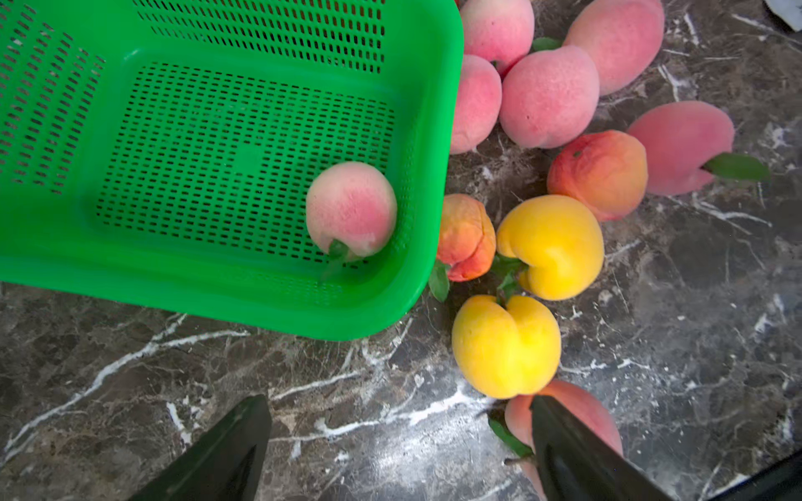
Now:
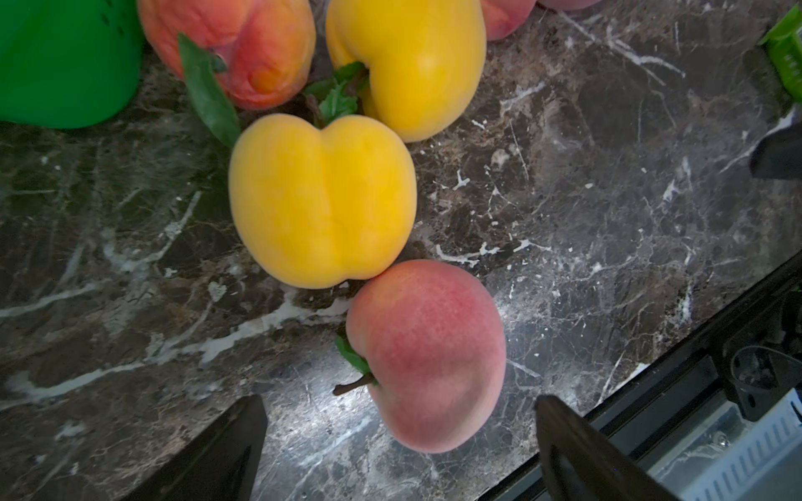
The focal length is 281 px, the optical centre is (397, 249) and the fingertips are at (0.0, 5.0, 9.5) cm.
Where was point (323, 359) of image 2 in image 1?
[481, 434]
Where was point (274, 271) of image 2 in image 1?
[481, 390]
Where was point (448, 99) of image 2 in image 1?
[577, 280]
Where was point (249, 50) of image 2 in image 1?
[467, 264]
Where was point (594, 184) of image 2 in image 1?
[686, 317]
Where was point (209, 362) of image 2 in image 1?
[413, 425]
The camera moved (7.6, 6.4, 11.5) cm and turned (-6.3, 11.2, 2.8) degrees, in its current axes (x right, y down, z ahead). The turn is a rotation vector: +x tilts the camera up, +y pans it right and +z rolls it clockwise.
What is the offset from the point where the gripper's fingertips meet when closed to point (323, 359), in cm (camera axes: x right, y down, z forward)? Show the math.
Same point in image 1: (481, 434)
Lens distortion: small
Without the rotation = (481, 434) rotated by (6.3, -11.2, -2.8) degrees = (428, 384)
Parallax in x = 428 − 323 = 105 px
Pixels from centre = 428 − 397 = 31 px
Depth = (focal length × move right − pixels from centre × move ahead) / parallax = (281 × 7.6 − 31 × 11.5) / 105 = (2135.6 − 356.5) / 105 = 1779.1 / 105 = 16.9 cm
Right of the camera ≈ -4.5 cm
Down from the camera ≈ 6.2 cm
From the fingertips = (right, down, depth) − fingertips = (-4.5, 6.2, 16.9) − (0.0, 5.0, 9.5) = (-4.5, 1.2, 7.4) cm
If I closed now, would that point be between the fingertips? no
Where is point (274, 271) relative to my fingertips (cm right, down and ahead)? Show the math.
Same point in image 1: (481, 390)
Lens distortion: small
Without the rotation = (481, 390) rotated by (6.3, -11.2, -2.8) degrees = (427, 346)
Parallax in x = 427 − 274 = 153 px
Pixels from centre = 427 − 397 = 30 px
Depth = (focal length × move right − pixels from centre × move ahead) / parallax = (281 × 7.6 − 30 × 11.5) / 153 = (2135.6 − 345) / 153 = 1790.6 / 153 = 11.7 cm
Right of the camera = (x − centre x) × depth / focal length = (274 − 397) × 11.7 / 281 = -5.1 cm
Down from the camera = (y − centre y) × depth / focal length = (271 − 249) × 11.7 / 281 = 0.9 cm
From the fingertips = (right, down, depth) − fingertips = (-5.1, 0.9, 11.7) − (0.0, 5.0, 9.5) = (-5.1, -4.1, 2.2) cm
If I closed now, would that point be between the fingertips? no
